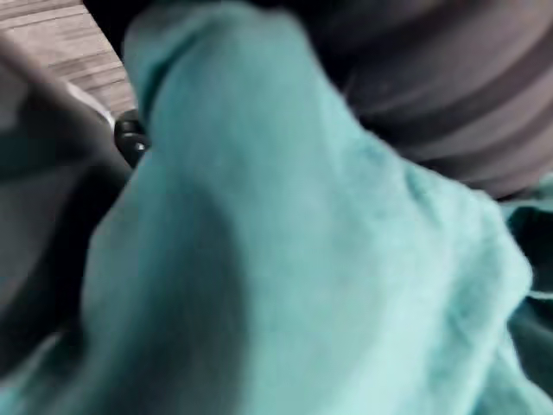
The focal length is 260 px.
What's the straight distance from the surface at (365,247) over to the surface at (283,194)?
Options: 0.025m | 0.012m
0.025m

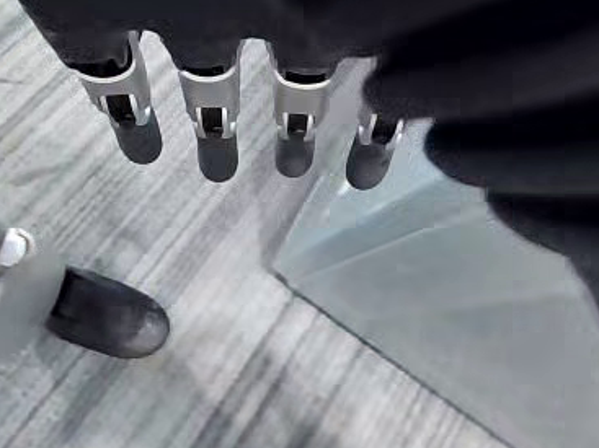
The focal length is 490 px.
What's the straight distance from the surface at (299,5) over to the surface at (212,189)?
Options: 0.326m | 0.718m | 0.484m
0.484m

